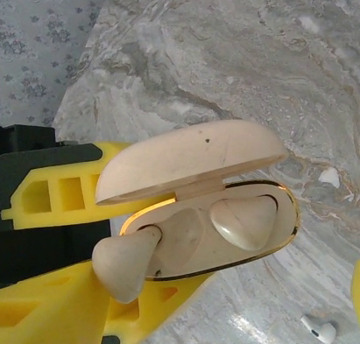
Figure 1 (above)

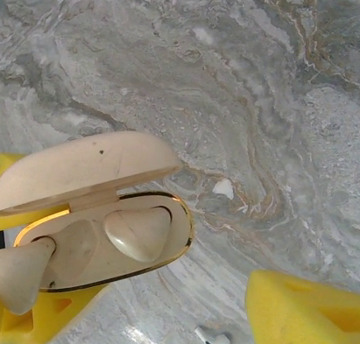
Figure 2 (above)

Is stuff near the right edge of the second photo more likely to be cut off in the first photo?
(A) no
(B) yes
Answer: B
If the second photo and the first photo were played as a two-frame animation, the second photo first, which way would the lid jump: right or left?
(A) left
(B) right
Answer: B
